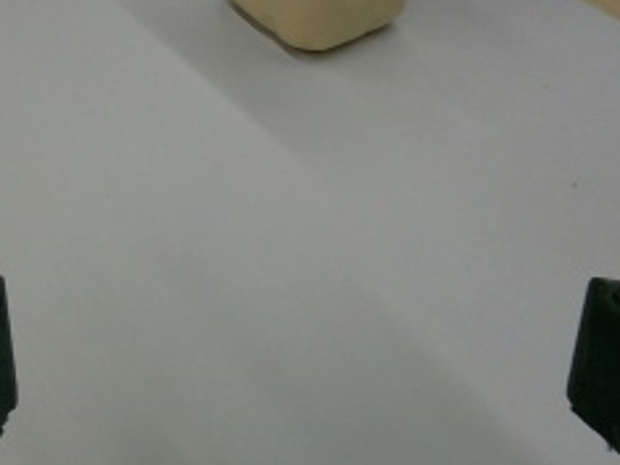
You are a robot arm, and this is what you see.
A string stretched from pixel column 484, row 1 to pixel column 547, row 194 would measure 6 inches.
The range from the camera to pixel column 225, row 442 is 7 inches.
The estimated depth of pixel column 547, row 194 from the camera is 10 inches.
The distance between the camera and pixel column 484, row 1 comes out to 14 inches.
The 3D distance between pixel column 502, row 138 and pixel column 594, row 424 comes to 8 inches.
The camera sees pixel column 594, row 424 at a depth of 4 inches.
The camera is separated from pixel column 502, row 138 by 11 inches.
